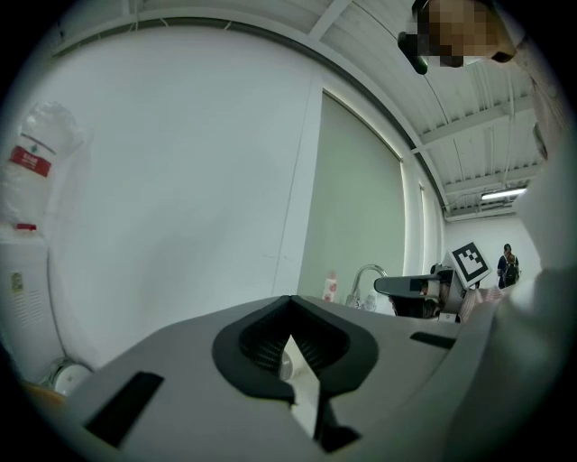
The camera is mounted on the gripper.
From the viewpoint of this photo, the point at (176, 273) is 13 inches away.
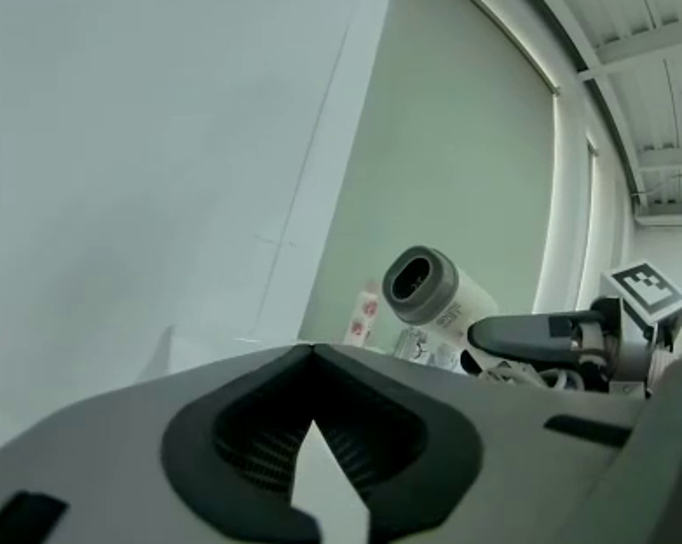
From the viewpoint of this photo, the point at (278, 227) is 20 inches away.
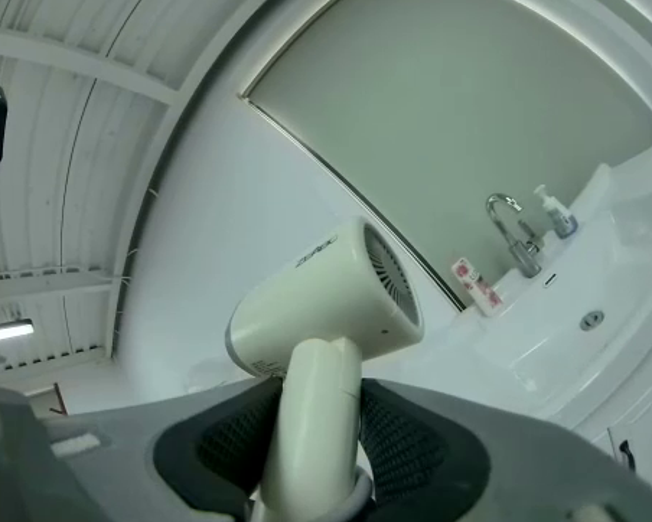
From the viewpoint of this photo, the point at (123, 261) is 63 inches away.
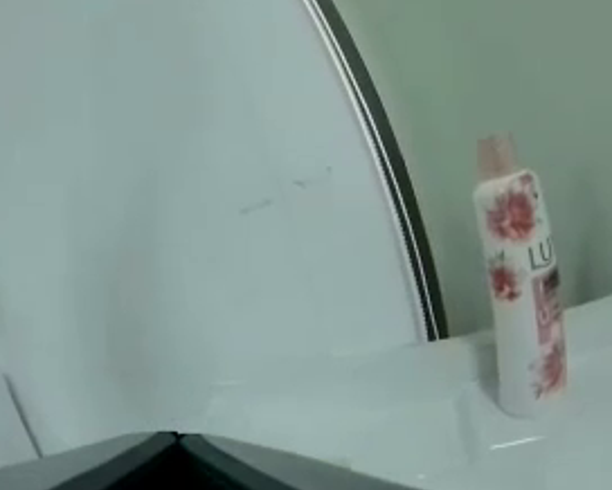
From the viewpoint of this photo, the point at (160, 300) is 18 inches away.
